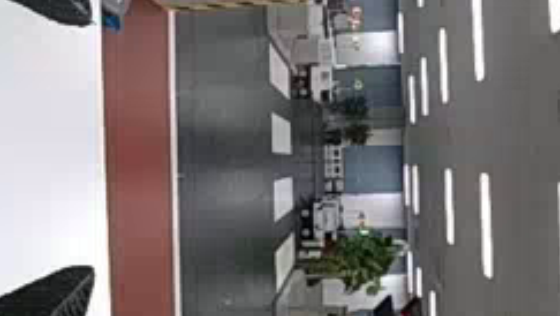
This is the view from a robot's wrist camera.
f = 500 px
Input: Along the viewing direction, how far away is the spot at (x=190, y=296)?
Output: about 3.435 m
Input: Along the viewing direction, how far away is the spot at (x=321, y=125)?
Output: about 10.141 m
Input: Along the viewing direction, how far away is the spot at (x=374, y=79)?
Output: about 9.548 m
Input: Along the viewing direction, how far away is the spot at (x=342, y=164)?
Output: about 9.676 m
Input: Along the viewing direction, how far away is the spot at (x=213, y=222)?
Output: about 3.967 m
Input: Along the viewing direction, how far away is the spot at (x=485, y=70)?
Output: about 5.960 m
